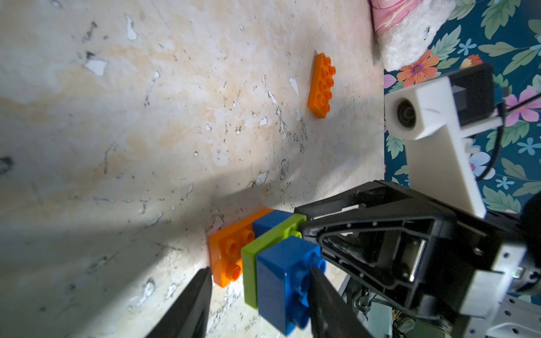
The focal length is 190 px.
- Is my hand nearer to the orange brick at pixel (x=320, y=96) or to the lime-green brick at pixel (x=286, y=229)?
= lime-green brick
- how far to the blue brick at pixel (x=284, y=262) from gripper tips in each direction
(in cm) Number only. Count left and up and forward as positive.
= (-1.1, 1.2, -0.2)
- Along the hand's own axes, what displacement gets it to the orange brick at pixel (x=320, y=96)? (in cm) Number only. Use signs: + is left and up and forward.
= (-6.7, 6.1, 16.3)
